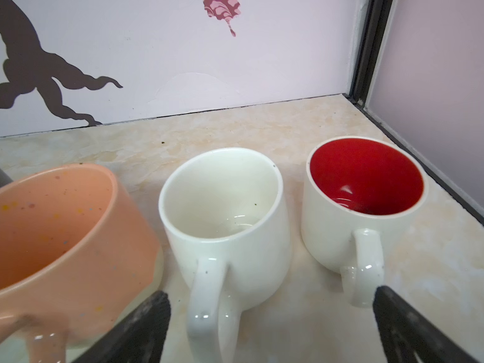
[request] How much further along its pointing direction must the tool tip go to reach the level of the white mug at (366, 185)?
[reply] 11.7 cm.
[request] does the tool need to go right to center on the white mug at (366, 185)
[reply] Yes.
